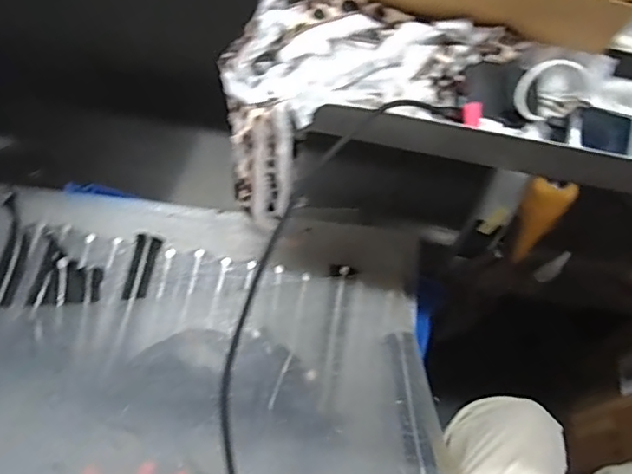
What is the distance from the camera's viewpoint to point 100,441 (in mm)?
508

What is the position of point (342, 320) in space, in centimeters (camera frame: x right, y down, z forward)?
(3.5, 11.2, 71.8)

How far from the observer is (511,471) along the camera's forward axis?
1.835 ft

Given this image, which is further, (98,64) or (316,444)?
(98,64)

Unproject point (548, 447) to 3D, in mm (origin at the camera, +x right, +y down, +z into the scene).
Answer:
(265, 241, 609)

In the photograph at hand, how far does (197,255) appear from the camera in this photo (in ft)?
2.45

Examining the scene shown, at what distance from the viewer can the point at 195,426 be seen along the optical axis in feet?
1.86

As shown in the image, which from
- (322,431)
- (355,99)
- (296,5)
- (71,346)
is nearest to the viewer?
(355,99)

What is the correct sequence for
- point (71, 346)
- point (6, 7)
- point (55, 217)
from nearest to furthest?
point (71, 346) → point (55, 217) → point (6, 7)

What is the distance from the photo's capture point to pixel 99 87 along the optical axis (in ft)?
3.58

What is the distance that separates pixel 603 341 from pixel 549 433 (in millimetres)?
392

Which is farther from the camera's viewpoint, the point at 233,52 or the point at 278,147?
the point at 233,52

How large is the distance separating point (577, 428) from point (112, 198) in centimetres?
92.7

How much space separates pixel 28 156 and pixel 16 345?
0.60 metres

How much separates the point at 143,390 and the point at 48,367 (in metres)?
0.12

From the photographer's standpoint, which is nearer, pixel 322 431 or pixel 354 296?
pixel 322 431

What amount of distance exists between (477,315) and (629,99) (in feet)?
1.19

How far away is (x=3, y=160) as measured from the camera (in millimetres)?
1104

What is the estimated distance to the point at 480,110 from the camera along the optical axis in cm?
49.9

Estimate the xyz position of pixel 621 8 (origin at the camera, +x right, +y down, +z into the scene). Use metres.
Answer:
(0.255, -0.190, 0.475)

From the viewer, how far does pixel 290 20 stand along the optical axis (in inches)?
21.19

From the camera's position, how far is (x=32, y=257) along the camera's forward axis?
0.74 m
